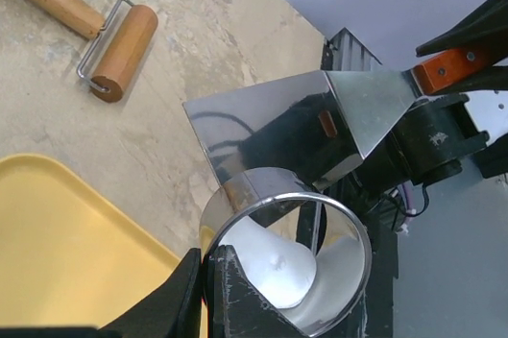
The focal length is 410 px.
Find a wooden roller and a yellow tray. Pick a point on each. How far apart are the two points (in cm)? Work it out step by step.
Wooden roller: pixel (113, 73), depth ≈ 33.4 cm
Yellow tray: pixel (26, 255), depth ≈ 26.5 cm
Difference across the image ≈ 14.1 cm
Depth difference = 33.4 − 26.5 = 6.9 cm
Distance = √(difference across the image² + depth difference²) = √(14.1² + 6.9²) = 15.7 cm
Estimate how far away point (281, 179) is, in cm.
14.7
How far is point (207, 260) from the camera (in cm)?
13.2
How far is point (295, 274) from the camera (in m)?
0.155
